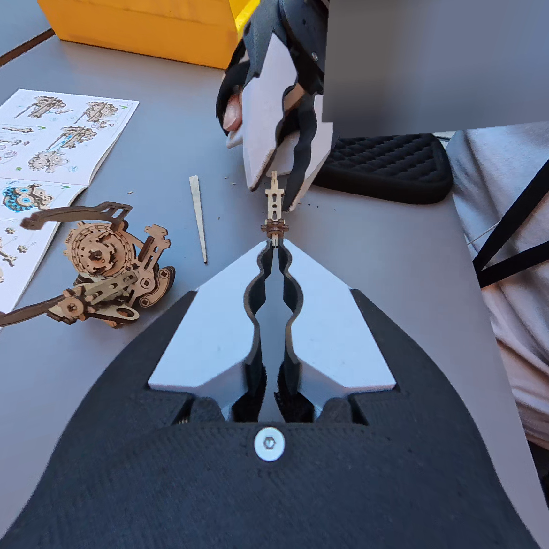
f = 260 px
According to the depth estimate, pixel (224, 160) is 28 centimetres from the camera.
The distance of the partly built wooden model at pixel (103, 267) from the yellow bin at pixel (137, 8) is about 38 centimetres.
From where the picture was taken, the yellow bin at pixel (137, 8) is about 32 centimetres away.
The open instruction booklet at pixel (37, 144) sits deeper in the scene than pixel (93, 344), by 9 centimetres.
